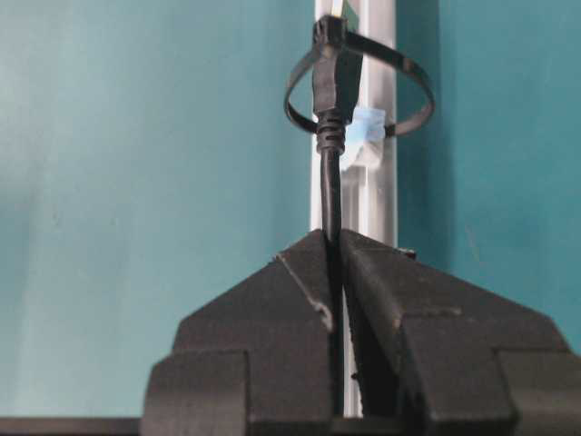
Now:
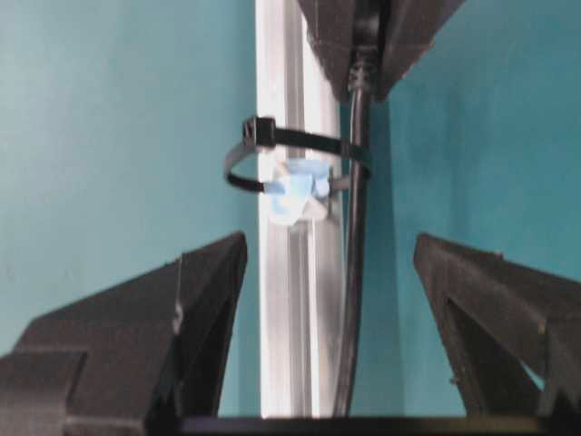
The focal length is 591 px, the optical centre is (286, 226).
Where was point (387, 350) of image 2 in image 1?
hidden
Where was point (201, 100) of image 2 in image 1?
[253, 57]
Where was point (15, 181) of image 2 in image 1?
[65, 130]
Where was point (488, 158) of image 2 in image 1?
[542, 120]
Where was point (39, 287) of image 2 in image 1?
[83, 235]
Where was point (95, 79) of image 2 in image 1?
[148, 35]
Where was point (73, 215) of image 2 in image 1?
[120, 165]
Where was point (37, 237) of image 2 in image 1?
[84, 186]
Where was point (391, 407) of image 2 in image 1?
hidden
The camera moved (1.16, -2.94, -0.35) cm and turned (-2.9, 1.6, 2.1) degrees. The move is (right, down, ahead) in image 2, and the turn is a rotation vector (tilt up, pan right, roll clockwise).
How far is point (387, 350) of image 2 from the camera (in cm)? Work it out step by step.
Same point in image 1: hidden, so can't triangulate
Depth: about 22.1 cm
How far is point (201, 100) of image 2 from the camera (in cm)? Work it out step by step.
Same point in image 1: (253, 57)
Lens distortion: small
Without the rotation = (253, 57) rotated by (2.9, -1.6, -2.1) degrees = (229, 25)
Disparity in y = 25 - 100 = -75 px
Pixels from centre = 25 - 226 = -201 px
Depth = (focal length * move down - pixels from centre * move ahead) / disparity = (591 * (-2.94) - (-201) * (-0.35)) / (-75) = (-1737.54 - 70.35) / (-75) = -1807.89 / (-75) = 24.1 cm
